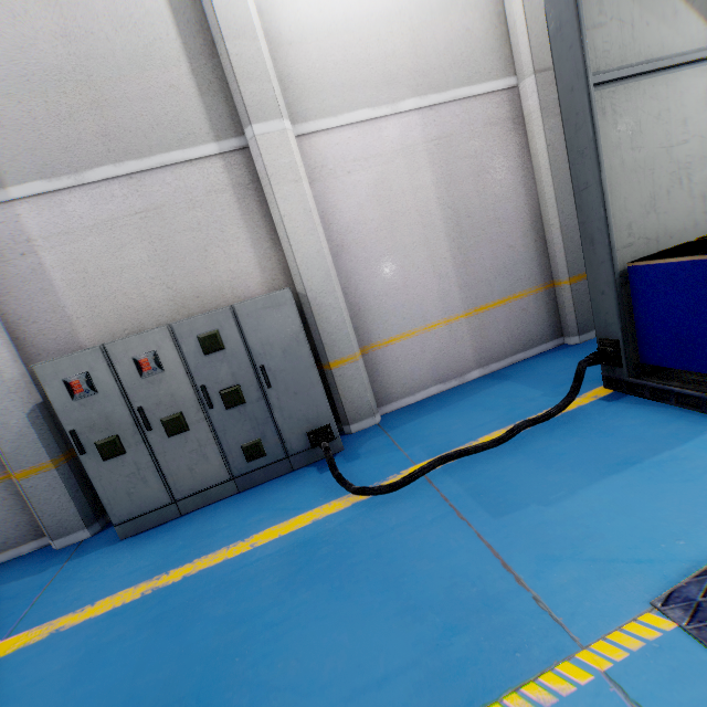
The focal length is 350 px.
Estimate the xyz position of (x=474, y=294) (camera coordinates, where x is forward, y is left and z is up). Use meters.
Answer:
(5.45, -1.87, 0.91)

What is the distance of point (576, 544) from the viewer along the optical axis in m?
2.35

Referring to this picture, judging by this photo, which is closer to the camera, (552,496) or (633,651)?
(633,651)

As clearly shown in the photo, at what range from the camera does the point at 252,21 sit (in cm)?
406

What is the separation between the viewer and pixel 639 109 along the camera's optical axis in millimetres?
3445

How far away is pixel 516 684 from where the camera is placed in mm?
1729

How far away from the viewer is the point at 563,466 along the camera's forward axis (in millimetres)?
3100

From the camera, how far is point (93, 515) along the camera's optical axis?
14.6ft

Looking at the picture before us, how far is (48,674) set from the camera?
8.57 ft

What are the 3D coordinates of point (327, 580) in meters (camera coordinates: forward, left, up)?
(2.68, 0.20, -1.72)

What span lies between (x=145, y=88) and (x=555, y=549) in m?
6.03

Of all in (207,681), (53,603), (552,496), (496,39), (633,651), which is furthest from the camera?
(496,39)

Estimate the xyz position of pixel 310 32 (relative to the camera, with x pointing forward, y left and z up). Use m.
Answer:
(4.43, 0.53, 4.02)

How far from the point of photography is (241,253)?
4.59 meters

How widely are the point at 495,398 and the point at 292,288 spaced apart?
313cm

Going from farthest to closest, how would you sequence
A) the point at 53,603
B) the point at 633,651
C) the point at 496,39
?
the point at 496,39, the point at 53,603, the point at 633,651

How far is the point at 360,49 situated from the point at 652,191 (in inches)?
152

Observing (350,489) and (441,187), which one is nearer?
(350,489)

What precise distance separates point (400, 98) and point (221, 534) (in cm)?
580

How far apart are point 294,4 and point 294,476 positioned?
19.0ft

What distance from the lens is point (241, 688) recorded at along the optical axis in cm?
210

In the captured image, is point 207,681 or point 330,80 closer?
point 207,681

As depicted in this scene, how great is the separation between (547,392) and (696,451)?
1715 mm
